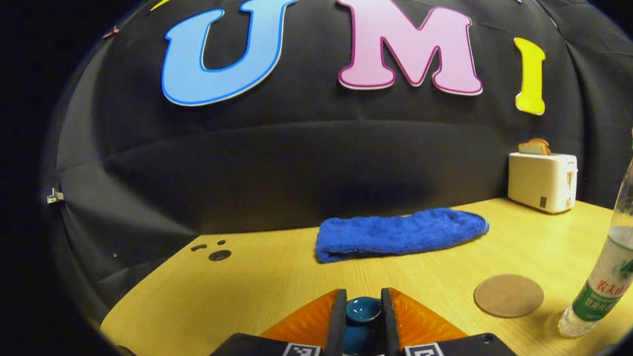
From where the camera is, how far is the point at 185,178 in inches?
17.80

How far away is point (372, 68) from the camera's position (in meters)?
0.368

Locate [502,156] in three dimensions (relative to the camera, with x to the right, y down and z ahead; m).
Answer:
(0.484, -0.076, 0.426)

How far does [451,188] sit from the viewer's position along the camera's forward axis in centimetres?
46.0

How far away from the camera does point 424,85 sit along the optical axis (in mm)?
379

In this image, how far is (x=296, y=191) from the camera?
1.547 ft

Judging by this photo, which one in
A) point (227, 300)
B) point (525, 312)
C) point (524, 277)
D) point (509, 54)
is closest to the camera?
point (525, 312)

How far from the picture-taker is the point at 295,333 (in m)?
0.080

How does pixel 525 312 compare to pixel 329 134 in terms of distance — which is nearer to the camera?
pixel 525 312

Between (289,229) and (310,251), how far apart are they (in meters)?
0.134

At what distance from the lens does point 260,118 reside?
0.405 m

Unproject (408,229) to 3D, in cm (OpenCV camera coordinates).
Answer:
(17.4, 11.4, 38.5)

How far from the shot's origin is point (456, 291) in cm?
19.6

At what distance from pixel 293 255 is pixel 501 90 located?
0.653 metres

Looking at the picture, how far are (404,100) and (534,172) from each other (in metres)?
0.389

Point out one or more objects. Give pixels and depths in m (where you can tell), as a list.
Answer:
- bottle (615, 251)
- blue towel (400, 233): 0.376 m
- white toaster (542, 180): 0.309 m
- round brown coaster (508, 295): 0.144 m
- dark teal teacup lid (363, 314): 0.104 m
- wooden table (250, 282): 0.305 m

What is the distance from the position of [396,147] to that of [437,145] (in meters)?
0.099
